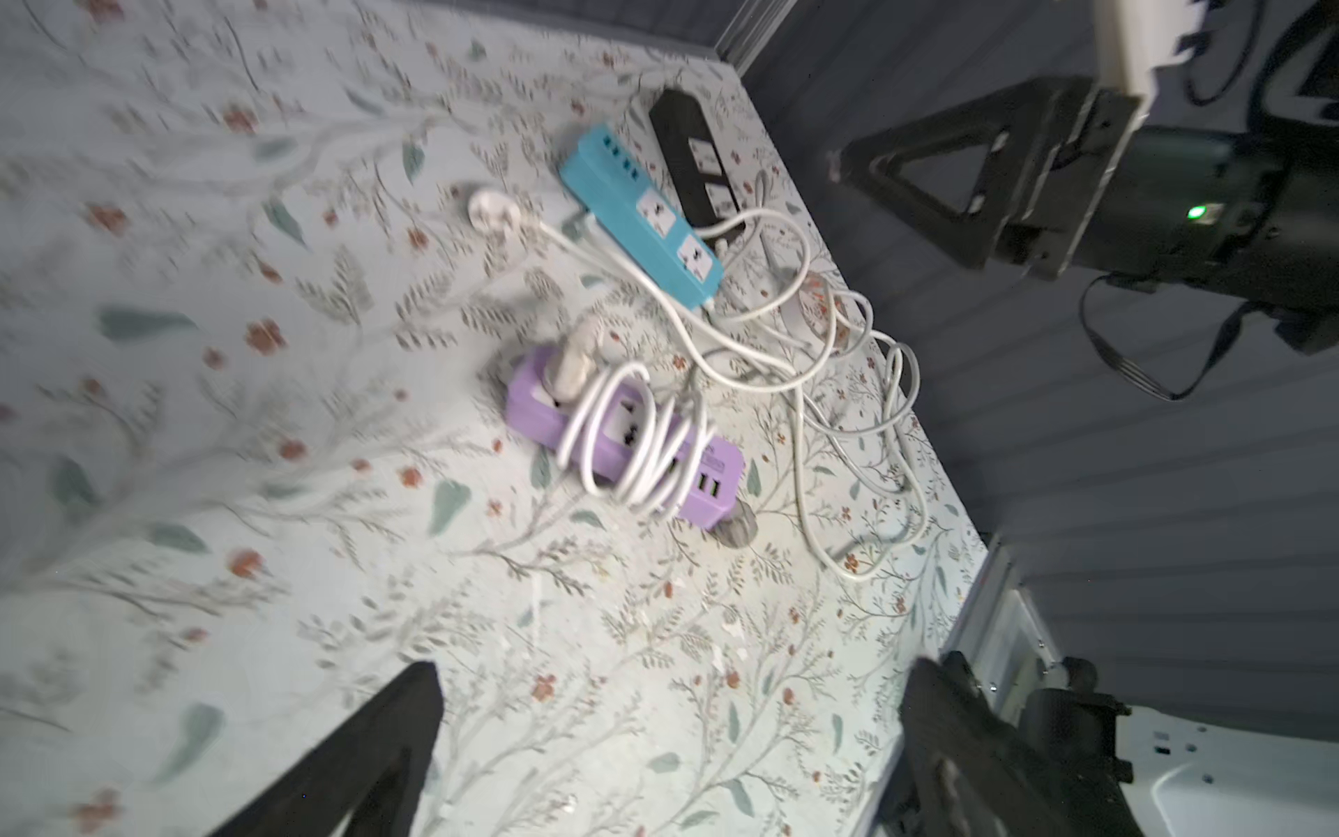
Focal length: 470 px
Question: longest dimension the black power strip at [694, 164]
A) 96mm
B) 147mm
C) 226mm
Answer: B)

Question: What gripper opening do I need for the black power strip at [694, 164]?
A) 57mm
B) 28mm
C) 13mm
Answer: A)

